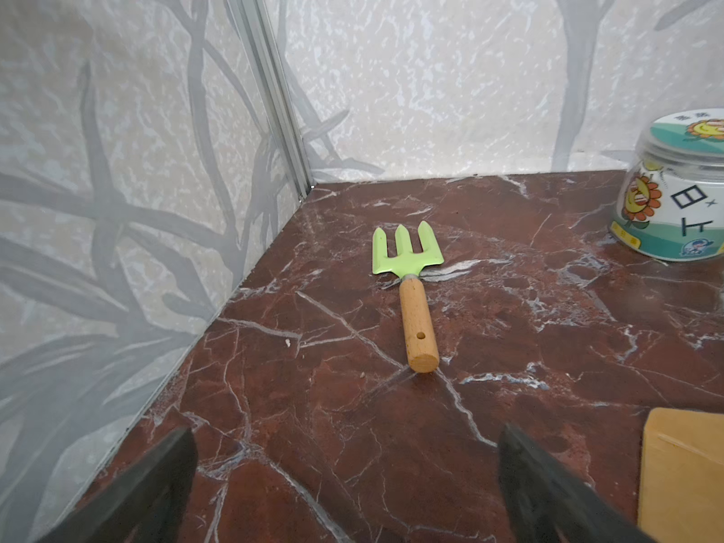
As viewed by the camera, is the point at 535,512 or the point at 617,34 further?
the point at 617,34

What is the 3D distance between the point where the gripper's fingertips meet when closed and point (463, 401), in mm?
143

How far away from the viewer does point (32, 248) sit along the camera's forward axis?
0.729 ft

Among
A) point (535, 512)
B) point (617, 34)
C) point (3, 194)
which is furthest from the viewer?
point (617, 34)

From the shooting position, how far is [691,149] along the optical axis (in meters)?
0.225

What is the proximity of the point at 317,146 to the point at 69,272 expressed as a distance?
0.374 meters

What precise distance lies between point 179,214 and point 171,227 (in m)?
0.018

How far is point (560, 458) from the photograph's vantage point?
0.182 m

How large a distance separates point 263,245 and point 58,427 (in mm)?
301

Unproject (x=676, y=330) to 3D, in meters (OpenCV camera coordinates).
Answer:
(0.218, 0.038, 0.226)

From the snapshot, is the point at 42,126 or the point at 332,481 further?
the point at 42,126

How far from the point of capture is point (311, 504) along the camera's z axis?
18.4 cm

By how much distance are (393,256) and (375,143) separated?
227mm

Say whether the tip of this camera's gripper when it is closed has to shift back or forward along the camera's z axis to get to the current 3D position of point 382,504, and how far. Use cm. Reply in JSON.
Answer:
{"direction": "forward", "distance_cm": 8.4}

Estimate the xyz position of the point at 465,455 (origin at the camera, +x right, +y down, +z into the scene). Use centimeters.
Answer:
(6.3, 10.5, 19.0)

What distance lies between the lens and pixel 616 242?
0.294 meters

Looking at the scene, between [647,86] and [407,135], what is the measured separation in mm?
269

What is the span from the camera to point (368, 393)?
0.228 meters

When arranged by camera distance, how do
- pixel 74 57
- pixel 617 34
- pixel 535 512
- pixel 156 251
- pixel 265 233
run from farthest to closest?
1. pixel 265 233
2. pixel 617 34
3. pixel 156 251
4. pixel 74 57
5. pixel 535 512

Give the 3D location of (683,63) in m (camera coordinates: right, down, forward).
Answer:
(0.335, -0.204, 0.338)

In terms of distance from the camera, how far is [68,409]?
0.250 metres

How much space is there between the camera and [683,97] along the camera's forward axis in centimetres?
35.4

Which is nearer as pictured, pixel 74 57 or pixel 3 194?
pixel 3 194

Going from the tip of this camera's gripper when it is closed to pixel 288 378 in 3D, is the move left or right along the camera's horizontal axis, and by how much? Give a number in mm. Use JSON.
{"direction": "left", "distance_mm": 55}

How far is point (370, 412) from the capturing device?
21.8 cm

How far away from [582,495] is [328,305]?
0.810 ft

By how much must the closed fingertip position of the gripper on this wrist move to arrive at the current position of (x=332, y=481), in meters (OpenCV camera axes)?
(-0.013, 0.074, 0.096)
